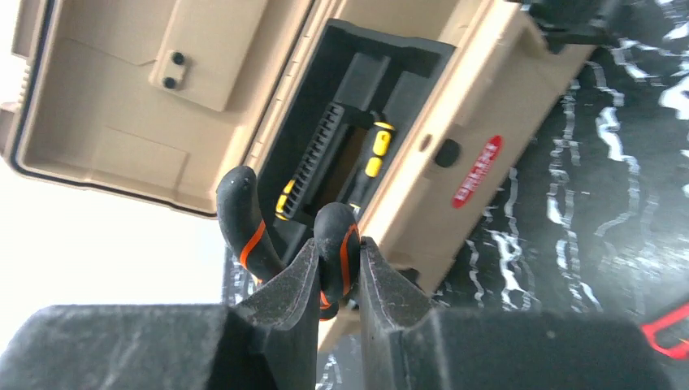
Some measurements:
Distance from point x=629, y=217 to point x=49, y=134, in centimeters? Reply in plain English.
Straight line: 57.2 cm.
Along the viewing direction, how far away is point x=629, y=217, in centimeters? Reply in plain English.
Estimated at 29.3 cm.
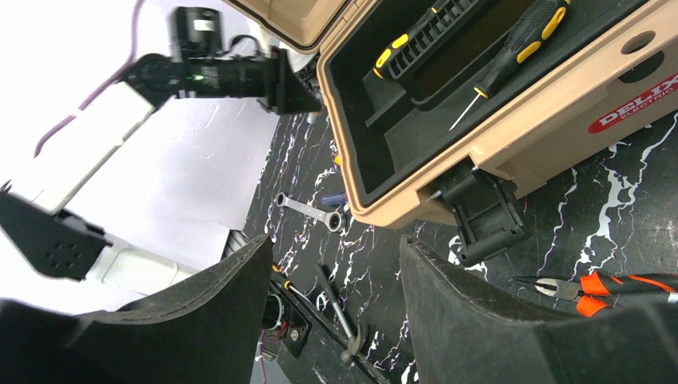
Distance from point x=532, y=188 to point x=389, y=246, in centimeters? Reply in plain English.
Straight line: 21.4 cm.
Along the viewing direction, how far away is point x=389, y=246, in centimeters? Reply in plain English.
Estimated at 50.5 cm.
